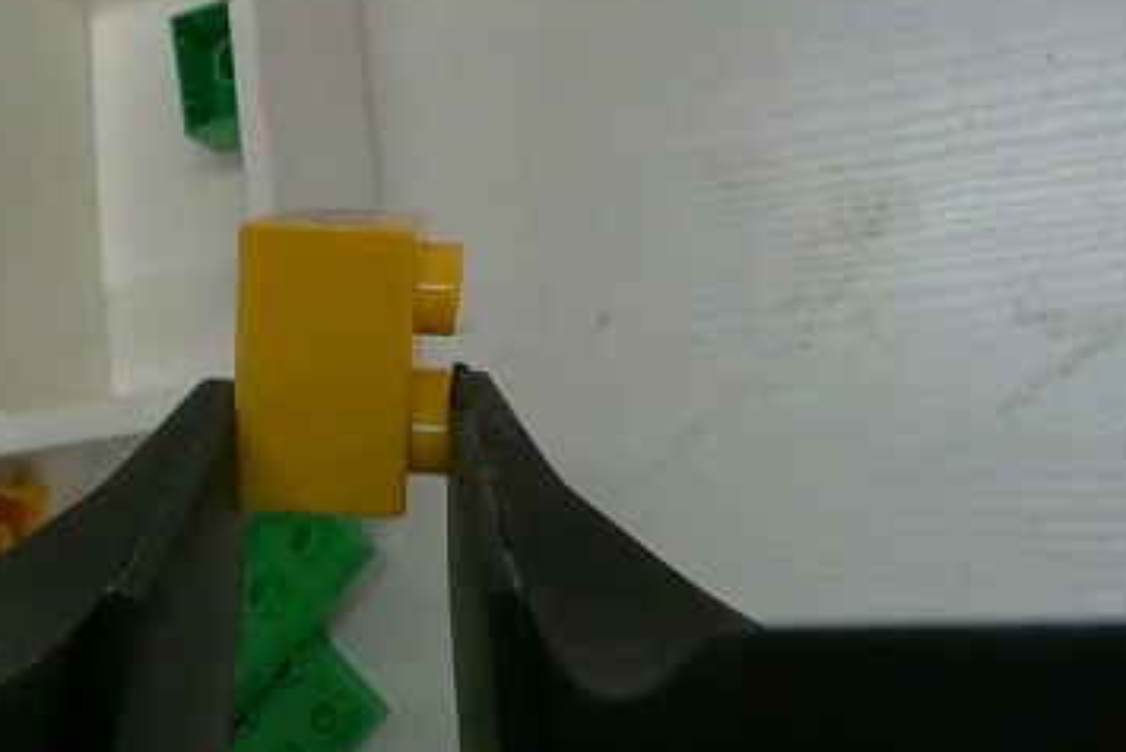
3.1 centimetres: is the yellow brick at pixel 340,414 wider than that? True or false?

false

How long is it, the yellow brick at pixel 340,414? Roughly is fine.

3 centimetres

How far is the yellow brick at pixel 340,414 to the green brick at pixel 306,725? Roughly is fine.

17 centimetres

